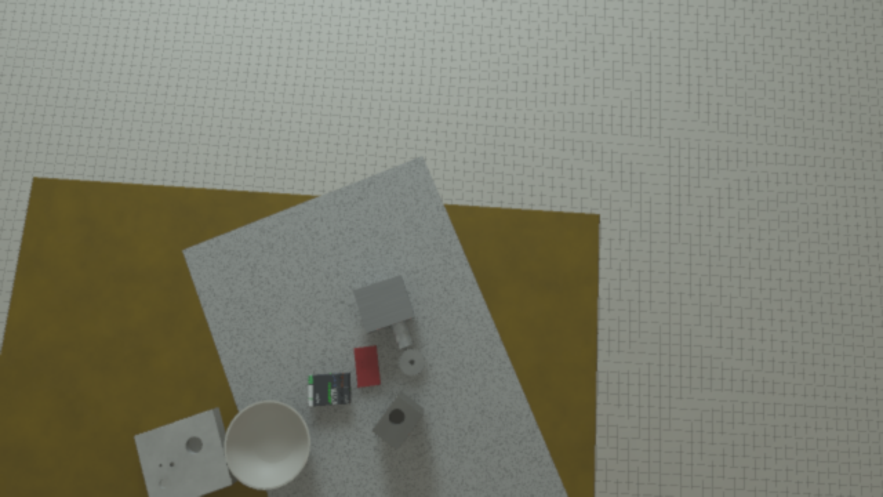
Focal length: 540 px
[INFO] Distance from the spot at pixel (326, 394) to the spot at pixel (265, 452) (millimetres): 131 mm
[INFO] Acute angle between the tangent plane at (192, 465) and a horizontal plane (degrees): 0 deg
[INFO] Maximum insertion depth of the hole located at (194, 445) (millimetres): 11 mm
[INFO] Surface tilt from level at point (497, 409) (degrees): 0 deg
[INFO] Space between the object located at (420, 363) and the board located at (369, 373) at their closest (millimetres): 32 mm
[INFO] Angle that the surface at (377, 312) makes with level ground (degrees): 0 deg
